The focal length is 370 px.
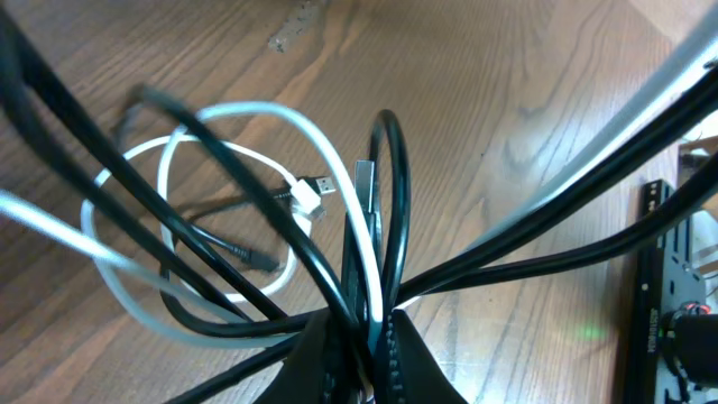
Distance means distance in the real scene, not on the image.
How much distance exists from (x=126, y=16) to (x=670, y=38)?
2.738ft

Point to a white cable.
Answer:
[259, 111]

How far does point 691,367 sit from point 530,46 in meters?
0.373

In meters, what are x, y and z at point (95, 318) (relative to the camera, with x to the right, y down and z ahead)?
(-0.143, 0.062, 0.194)

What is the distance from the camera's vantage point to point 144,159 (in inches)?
8.97

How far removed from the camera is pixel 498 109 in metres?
0.387

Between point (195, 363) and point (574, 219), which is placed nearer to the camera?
point (195, 363)

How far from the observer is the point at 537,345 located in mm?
314

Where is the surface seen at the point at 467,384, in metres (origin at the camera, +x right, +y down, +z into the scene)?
(0.080, 0.138, 0.275)

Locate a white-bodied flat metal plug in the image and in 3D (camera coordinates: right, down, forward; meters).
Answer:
(312, 195), at (-0.035, -0.005, 0.261)

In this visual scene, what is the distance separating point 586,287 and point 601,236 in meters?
0.071

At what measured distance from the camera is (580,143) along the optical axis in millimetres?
432

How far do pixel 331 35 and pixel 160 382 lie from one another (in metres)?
0.288

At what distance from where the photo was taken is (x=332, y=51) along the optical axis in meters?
0.317

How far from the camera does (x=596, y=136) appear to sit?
1.431 feet

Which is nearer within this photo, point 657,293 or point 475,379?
point 475,379

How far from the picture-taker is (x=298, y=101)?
11.32 inches

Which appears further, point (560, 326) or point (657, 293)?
point (657, 293)

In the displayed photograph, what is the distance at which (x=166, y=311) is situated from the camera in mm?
208
